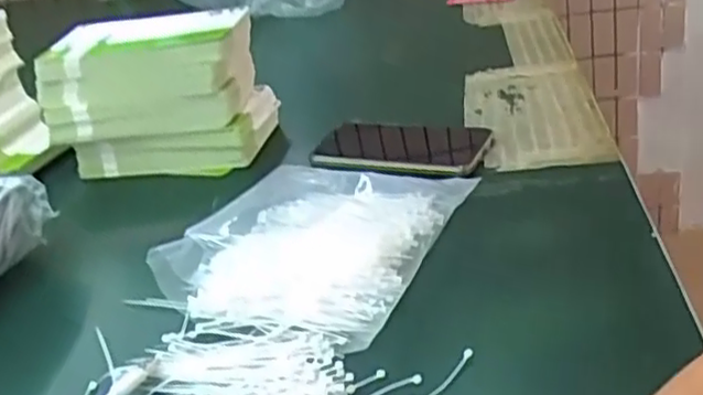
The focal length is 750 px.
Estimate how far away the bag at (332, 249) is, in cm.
57.5
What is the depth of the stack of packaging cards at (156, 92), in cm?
71.5
